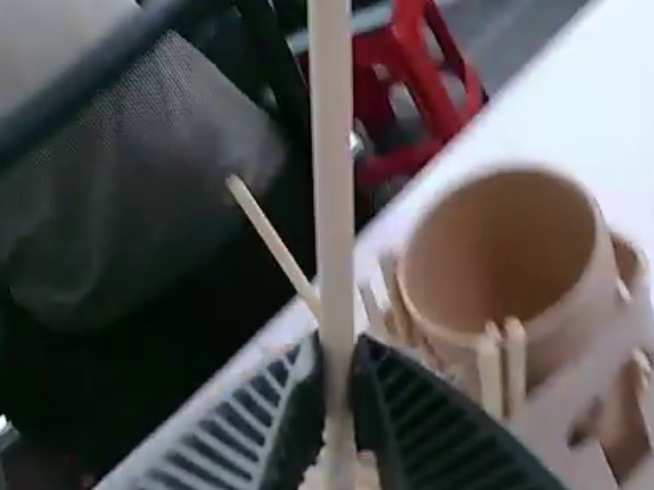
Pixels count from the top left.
1. Which sits closer to the camera, the spot at [587, 19] or the spot at [446, 75], in this frame?
The spot at [587, 19] is nearer the lens.
2. How far is the spot at [193, 303] beyond the spot at [634, 13] as seen from the camera? Give it in millimetres.
Roughly 236 mm farther from the camera.
3. Is the gap between the camera and the spot at [467, 470] smaller than 80 mm? Answer yes or no.
no
4. Please identify which of the spot at [459, 199] and the spot at [233, 15] is nearest the camera.
The spot at [459, 199] is nearer.
